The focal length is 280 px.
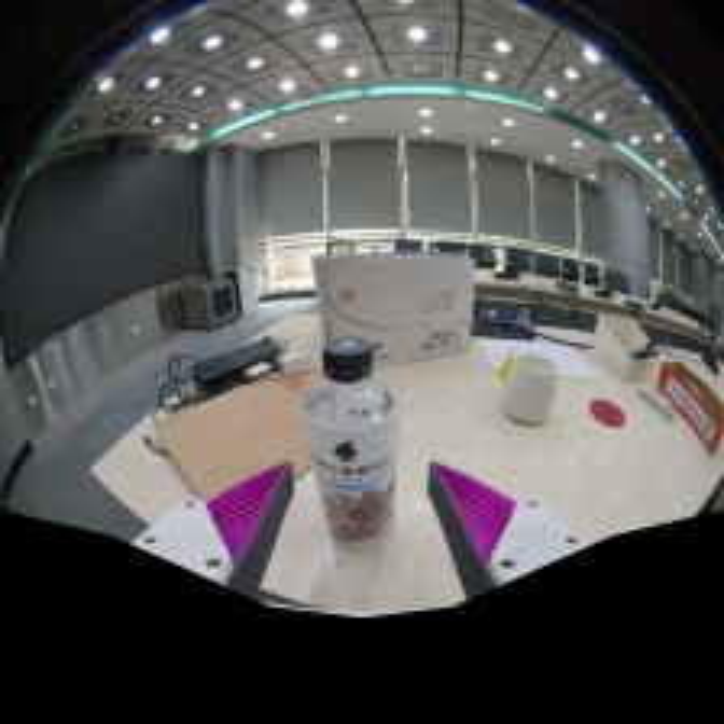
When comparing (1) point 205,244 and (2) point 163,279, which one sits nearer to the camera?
(2) point 163,279

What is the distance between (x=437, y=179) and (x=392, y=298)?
16.974ft

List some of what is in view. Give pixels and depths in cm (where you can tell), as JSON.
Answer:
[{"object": "clear water bottle", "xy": [353, 457]}, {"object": "red box", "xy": [686, 399]}, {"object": "white carton", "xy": [395, 308], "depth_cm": 53.1}, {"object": "white cup", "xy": [528, 392], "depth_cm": 35.8}, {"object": "light wooden table", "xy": [567, 479], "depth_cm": 26.1}]

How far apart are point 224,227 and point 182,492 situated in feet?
15.15

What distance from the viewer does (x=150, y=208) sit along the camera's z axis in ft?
7.74

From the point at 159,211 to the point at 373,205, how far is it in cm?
359.8

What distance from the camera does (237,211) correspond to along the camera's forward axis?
12.186 feet

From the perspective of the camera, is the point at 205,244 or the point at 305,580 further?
the point at 205,244

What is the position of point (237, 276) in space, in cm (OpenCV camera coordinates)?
(-181.9, -121.3, 366.2)

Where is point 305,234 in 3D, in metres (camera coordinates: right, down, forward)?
(-1.075, -2.326, 4.771)

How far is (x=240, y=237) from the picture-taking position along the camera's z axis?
156.04 inches

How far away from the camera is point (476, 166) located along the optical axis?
163.44 inches

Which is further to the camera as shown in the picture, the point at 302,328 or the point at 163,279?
the point at 163,279

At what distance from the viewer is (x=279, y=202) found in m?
4.50

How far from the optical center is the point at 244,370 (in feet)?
1.76

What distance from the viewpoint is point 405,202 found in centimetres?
452.4

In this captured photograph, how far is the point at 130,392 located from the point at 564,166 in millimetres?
7904

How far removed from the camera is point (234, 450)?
34.0cm
